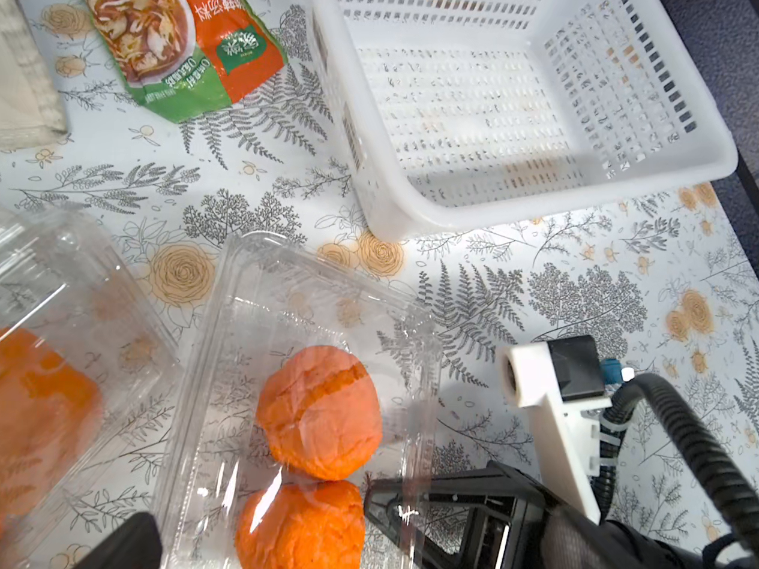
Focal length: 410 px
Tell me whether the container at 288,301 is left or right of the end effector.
left
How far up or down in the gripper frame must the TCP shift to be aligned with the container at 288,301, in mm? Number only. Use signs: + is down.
42
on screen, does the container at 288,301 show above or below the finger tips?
above
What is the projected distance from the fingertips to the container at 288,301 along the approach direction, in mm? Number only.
189
